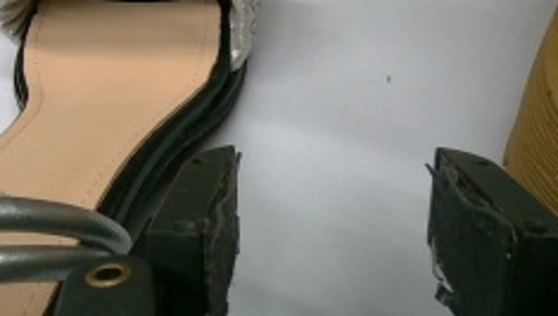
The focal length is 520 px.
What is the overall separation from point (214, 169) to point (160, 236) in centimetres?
2.3

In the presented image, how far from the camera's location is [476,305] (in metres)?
0.08

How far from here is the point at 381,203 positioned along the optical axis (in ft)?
0.48

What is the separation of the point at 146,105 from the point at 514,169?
0.342 feet

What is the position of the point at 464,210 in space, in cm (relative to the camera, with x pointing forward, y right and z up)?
(8.2, 3.0, -0.8)

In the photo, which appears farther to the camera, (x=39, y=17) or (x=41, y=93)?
(x=39, y=17)

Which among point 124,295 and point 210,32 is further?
point 210,32

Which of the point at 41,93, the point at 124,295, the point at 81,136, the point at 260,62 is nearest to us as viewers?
the point at 124,295

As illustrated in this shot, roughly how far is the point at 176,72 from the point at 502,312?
123 millimetres

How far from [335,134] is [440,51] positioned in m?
0.05

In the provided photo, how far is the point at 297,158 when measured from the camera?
16.0 cm

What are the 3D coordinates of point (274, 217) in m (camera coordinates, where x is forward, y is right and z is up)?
(0.149, -0.001, -0.017)

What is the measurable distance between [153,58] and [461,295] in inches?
4.95

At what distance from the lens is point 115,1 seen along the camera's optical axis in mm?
198

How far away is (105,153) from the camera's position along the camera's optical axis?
13.3cm

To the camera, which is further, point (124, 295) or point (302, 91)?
point (302, 91)

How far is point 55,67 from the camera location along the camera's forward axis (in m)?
0.18

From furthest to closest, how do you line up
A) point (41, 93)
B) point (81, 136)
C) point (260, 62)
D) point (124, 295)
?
point (260, 62), point (41, 93), point (81, 136), point (124, 295)

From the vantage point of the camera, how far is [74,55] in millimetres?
180

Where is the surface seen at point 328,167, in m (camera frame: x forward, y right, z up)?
(0.157, 0.015, -0.003)

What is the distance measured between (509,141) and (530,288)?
0.08 m

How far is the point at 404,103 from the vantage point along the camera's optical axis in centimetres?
16.8

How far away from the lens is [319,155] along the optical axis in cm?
16.0
